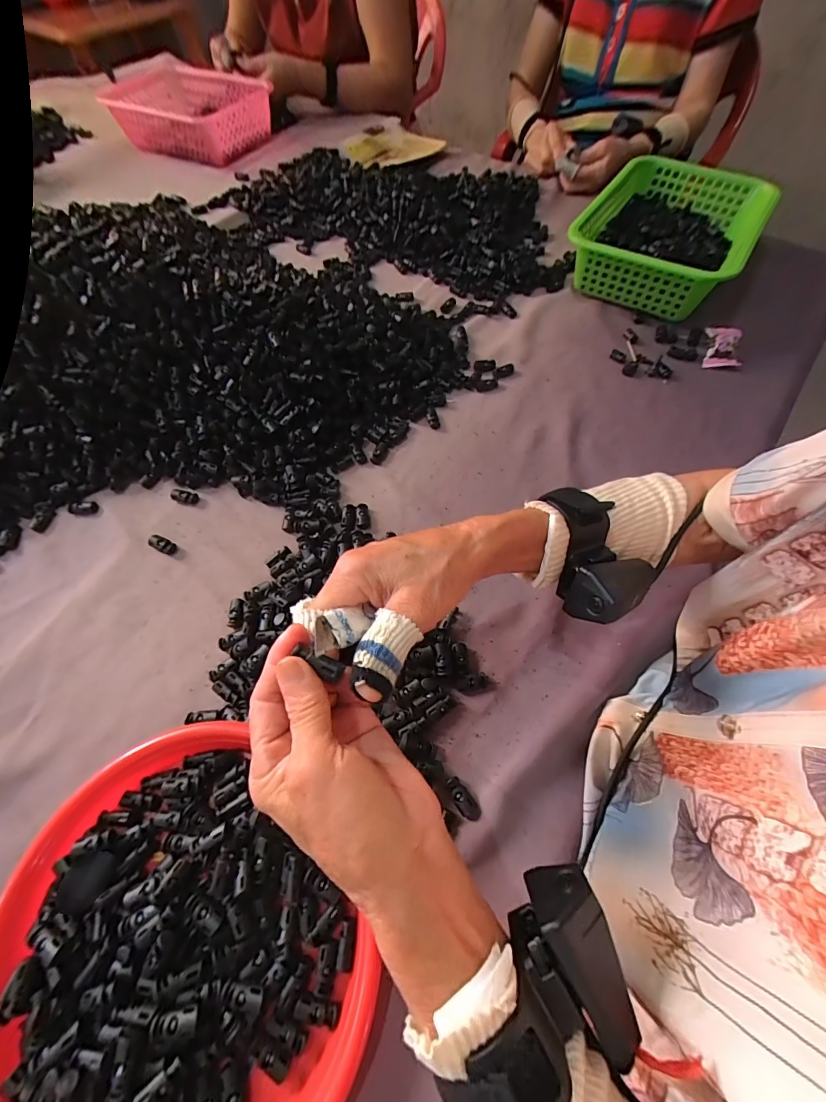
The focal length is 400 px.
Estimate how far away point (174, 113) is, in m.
0.776
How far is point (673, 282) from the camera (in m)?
0.559
